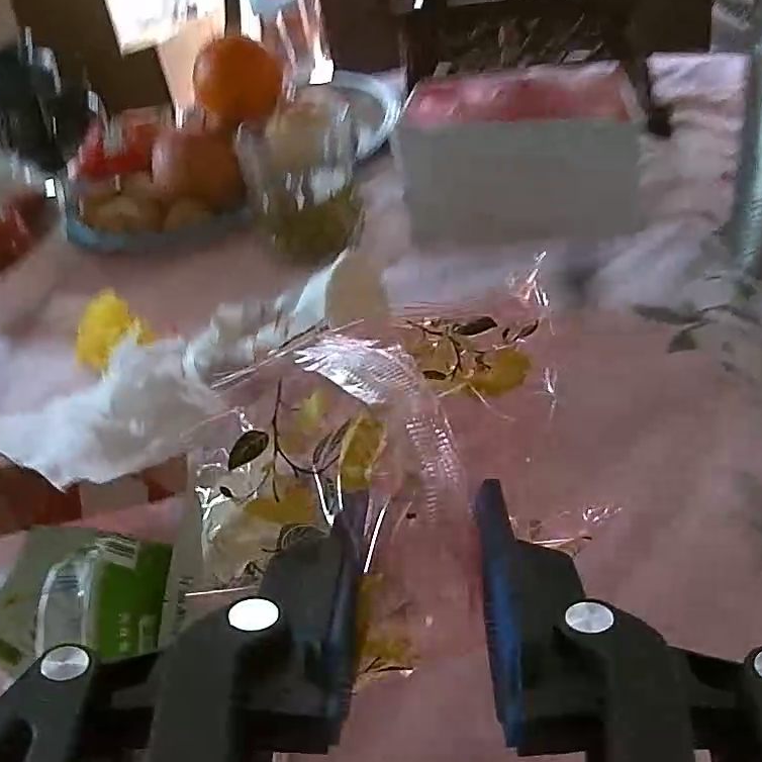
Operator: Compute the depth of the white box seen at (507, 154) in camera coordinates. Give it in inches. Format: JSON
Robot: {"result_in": 13.5}
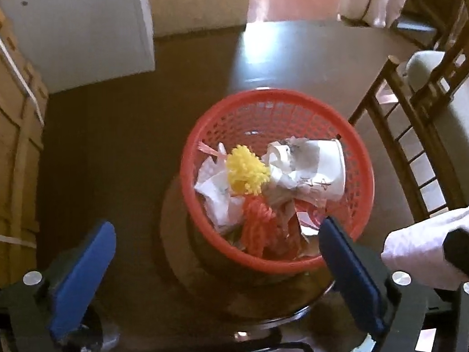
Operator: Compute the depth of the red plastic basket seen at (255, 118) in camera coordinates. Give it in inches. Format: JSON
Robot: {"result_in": 13.4}
